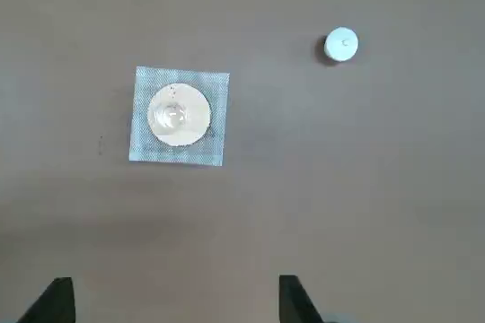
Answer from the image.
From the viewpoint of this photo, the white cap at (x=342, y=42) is 21 inches away.
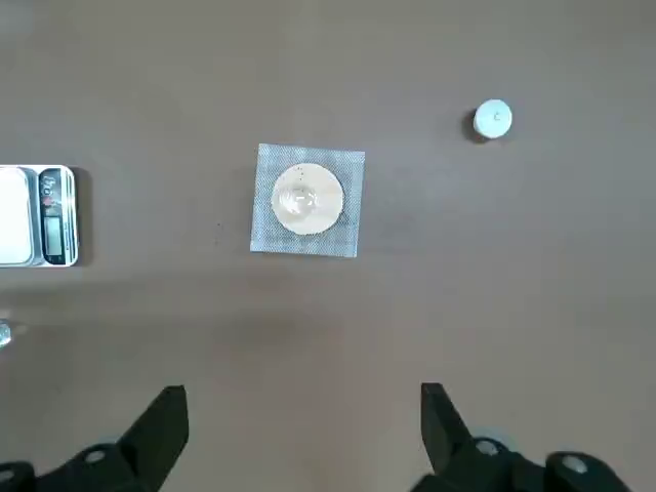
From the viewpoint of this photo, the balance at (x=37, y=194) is 22 inches away.
